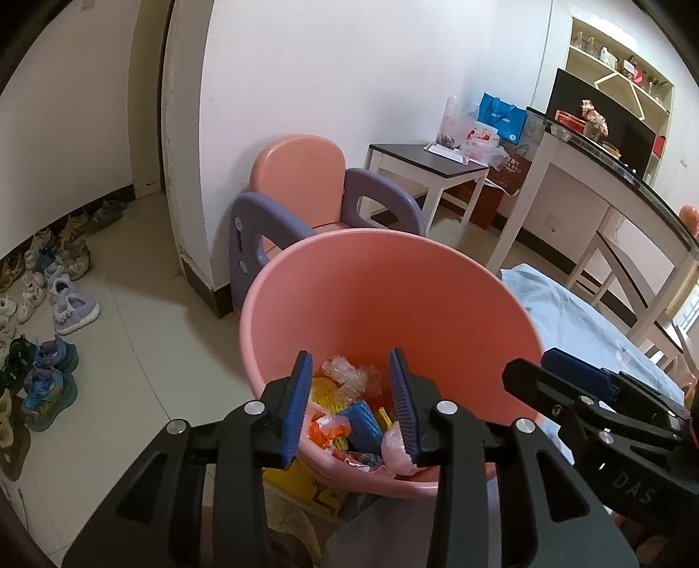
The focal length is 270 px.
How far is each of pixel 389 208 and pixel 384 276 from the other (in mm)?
461

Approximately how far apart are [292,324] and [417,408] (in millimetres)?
154

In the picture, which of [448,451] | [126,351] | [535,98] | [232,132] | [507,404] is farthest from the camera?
[535,98]

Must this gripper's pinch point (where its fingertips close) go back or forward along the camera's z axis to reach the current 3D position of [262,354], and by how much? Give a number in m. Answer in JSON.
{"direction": "forward", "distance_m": 0.024}

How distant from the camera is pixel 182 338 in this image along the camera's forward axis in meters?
0.66

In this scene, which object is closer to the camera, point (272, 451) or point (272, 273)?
point (272, 451)

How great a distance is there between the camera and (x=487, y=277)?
0.23 metres

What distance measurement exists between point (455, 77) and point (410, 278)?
146.6 cm

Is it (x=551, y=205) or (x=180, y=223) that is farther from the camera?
(x=551, y=205)

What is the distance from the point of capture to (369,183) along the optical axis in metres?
0.68

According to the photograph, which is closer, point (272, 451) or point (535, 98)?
point (272, 451)

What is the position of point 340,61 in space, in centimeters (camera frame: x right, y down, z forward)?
(-2.7, -62.0, 54.1)

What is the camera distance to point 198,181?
19.15 inches

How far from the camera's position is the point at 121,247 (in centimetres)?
87.4

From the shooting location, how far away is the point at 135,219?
3.392ft

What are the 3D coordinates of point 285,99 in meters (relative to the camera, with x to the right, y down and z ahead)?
(-0.153, -0.449, 0.513)

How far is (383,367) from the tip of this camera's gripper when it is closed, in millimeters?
220

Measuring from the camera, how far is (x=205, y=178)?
0.48 meters

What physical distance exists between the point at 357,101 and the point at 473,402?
2.770 feet

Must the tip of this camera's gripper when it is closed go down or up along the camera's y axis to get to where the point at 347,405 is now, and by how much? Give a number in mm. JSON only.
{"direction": "down", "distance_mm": 108}

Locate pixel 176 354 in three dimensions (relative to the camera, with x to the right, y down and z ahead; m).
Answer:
(-0.486, 0.185, 0.623)

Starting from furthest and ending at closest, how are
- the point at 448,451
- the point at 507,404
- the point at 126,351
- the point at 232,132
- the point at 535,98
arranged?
the point at 535,98, the point at 126,351, the point at 232,132, the point at 507,404, the point at 448,451

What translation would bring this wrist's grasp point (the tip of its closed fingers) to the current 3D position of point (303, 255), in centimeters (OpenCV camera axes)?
(-3.7, -6.1, 8.1)

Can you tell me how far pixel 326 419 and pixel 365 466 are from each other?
0.223 feet

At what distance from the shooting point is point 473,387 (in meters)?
0.22

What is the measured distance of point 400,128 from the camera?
971mm

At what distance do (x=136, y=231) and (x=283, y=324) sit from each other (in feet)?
4.16
